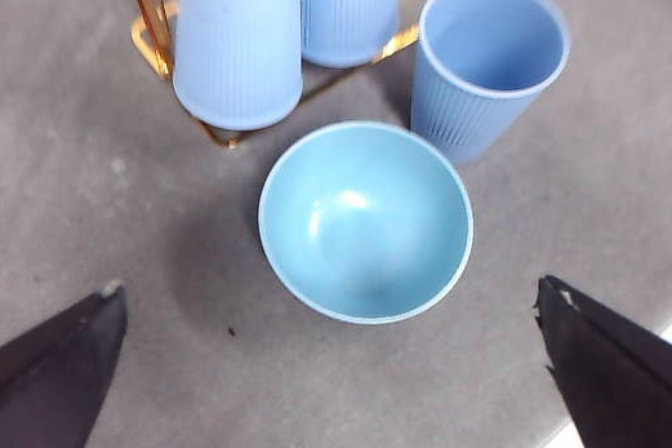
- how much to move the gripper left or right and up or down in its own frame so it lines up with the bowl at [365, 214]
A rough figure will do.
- Right: 2 cm and down: 10 cm
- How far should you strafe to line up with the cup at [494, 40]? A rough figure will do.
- Right: 10 cm
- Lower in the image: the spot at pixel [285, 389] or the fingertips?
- The spot at pixel [285, 389]
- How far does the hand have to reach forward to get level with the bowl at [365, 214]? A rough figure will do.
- Approximately 24 cm
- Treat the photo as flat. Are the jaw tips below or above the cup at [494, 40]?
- Below
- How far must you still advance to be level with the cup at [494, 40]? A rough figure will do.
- Approximately 27 cm
